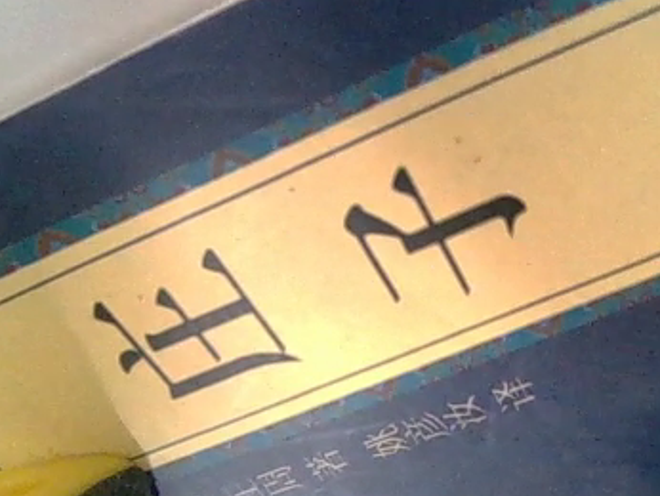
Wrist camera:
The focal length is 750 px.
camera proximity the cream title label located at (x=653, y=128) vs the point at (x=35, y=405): the cream title label located at (x=653, y=128)
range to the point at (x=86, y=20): 2.7 inches
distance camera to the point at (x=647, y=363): 3.3 inches
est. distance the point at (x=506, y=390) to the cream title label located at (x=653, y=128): 1.4 inches
